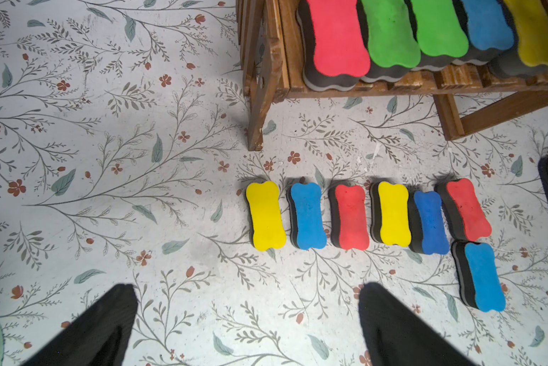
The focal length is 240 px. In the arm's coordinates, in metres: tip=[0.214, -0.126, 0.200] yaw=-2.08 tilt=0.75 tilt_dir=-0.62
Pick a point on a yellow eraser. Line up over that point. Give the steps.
Yellow eraser: pixel (261, 193)
Where the gripper would land: (227, 254)
Gap right in the picture ≈ 0.038 m
Gap up in the picture ≈ 0.064 m
Picture right, in the arm's axes = (cos(yaw), sin(yaw)) = (cos(-2.08), sin(-2.08)) = (-0.487, -0.873)
Picture up, in the arm's axes = (-sin(yaw), cos(yaw)) = (0.873, -0.487)
Move = gap right * picture right + gap up * picture up = 0.038 * (-0.487, -0.873) + 0.064 * (0.873, -0.487) = (0.037, -0.064) m
New position = tip + move = (0.214, -0.126) + (0.037, -0.064) = (0.251, -0.190) m
Distance to move = sqrt(0.037^2 + (-0.064)^2) = 0.074 m
Lined up before the move (within 0.02 m)? 0.074 >= 0.02, so no
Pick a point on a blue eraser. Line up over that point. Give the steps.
Blue eraser: pixel (308, 236)
Where the gripper would land: (227, 254)
Gap right in the picture ≈ 0.091 m
Gap up in the picture ≈ 0.019 m
Picture right, in the arm's axes = (cos(yaw), sin(yaw)) = (cos(-2.08), sin(-2.08)) = (-0.487, -0.873)
Picture up, in the arm's axes = (-sin(yaw), cos(yaw)) = (0.873, -0.487)
Move = gap right * picture right + gap up * picture up = 0.091 * (-0.487, -0.873) + 0.019 * (0.873, -0.487) = (-0.028, -0.089) m
New position = tip + move = (0.214, -0.126) + (-0.028, -0.089) = (0.186, -0.215) m
Distance to move = sqrt((-0.028)^2 + (-0.089)^2) = 0.093 m
Lined up before the move (within 0.02 m)? 0.093 >= 0.02, so no
